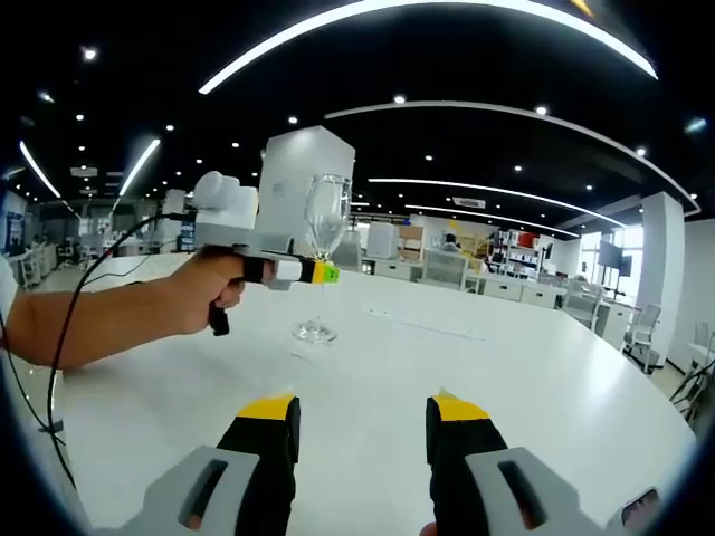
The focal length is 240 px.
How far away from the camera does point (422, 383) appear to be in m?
0.268

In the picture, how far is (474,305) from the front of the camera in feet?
2.452

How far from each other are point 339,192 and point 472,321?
1.560 ft

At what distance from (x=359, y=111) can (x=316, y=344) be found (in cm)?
317.2

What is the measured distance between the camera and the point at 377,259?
99.90 inches

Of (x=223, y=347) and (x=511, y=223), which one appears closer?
(x=223, y=347)

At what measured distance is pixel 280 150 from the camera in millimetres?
2830

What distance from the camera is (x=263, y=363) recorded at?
0.272 m

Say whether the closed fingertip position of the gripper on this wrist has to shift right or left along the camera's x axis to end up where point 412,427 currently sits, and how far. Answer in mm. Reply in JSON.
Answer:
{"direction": "right", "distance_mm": 38}

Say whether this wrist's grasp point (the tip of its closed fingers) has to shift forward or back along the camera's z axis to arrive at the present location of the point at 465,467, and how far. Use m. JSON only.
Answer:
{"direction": "back", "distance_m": 0.078}

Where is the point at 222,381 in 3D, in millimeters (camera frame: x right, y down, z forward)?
(-151, 109, 213)

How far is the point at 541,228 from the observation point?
462.6 centimetres

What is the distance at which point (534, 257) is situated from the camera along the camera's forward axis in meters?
4.786

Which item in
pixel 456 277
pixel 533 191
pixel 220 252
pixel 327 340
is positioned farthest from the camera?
pixel 533 191

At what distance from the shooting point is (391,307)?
622 millimetres

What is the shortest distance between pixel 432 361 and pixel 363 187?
5428 millimetres

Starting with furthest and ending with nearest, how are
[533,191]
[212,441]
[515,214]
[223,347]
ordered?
1. [515,214]
2. [533,191]
3. [223,347]
4. [212,441]

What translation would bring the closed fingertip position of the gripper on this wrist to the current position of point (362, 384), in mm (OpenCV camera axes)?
(-8, 63, 129)

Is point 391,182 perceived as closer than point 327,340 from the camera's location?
No

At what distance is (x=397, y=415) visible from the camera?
0.672 feet

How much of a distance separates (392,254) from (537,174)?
11.478 ft

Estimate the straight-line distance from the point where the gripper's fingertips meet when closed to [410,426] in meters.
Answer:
0.107

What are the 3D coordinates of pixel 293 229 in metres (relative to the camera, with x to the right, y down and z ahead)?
(-0.859, -0.694, 2.914)

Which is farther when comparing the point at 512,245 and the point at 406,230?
the point at 512,245

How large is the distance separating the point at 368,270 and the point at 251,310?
93.24 inches

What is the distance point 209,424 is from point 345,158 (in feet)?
12.281

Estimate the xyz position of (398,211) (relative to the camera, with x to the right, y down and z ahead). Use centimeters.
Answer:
(88.8, -164.9, 521.5)
